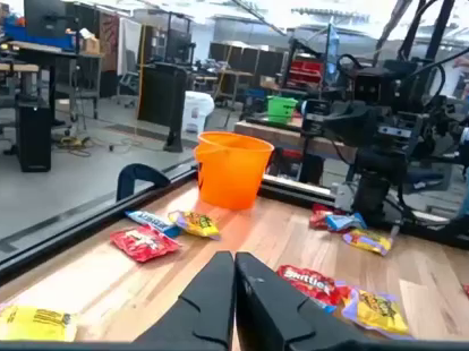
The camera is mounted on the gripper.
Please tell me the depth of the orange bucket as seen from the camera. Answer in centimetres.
64.4
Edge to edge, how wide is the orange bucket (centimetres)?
12.9
